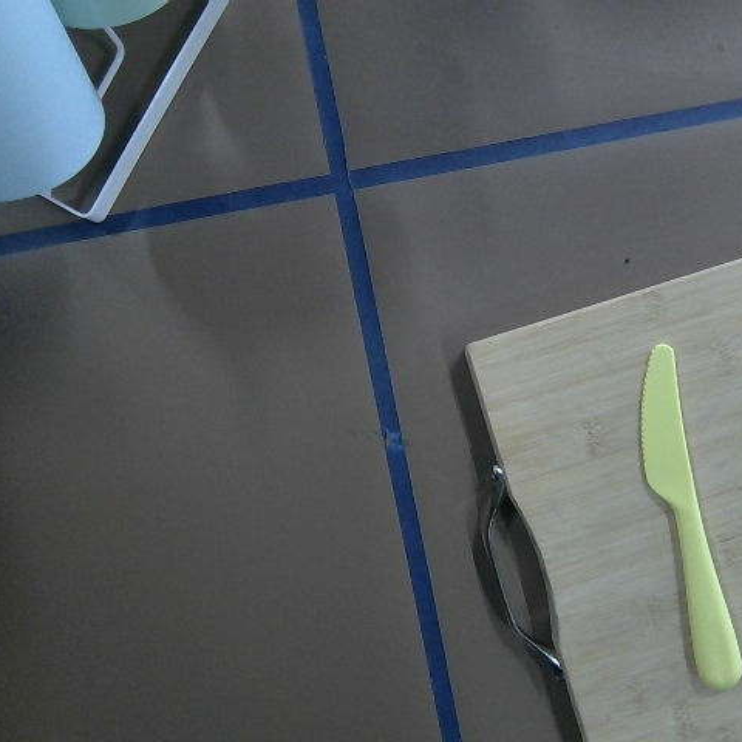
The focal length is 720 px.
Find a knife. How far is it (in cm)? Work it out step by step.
Location: (663, 432)
Opposite edges: (648, 361), (720, 690)
Apparent size = sqrt((720 - 648)^2 + (690 - 361)^2) = 337 px
Actual size ≈ 16.8 cm
Distance = focal length * actual size / apparent size = 720 * 16.8 / 337 = 35.9 cm
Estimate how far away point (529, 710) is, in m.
0.368
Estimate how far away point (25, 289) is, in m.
0.356
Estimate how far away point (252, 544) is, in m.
0.361
